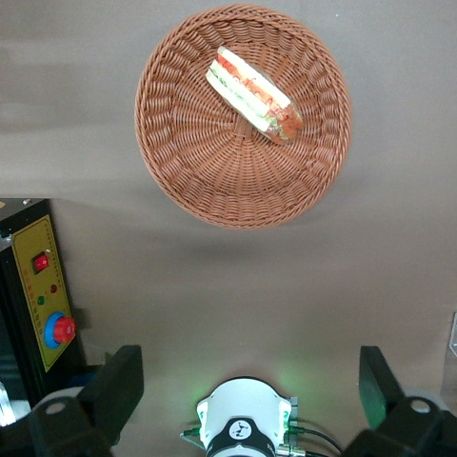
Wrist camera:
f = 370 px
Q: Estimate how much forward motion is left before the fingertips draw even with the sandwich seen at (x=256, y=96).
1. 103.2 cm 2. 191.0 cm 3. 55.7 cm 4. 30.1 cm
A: 4.
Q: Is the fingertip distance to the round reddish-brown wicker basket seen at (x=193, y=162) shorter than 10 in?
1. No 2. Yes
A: 1.
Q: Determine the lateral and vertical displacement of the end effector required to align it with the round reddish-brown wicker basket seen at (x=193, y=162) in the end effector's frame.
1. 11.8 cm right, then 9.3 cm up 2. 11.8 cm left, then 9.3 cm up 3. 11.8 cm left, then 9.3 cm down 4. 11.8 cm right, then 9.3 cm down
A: 2.
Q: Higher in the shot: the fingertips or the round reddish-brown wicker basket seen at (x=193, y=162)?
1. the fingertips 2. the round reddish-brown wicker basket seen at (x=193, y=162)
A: 2.
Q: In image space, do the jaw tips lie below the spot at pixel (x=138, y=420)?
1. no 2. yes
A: 1.
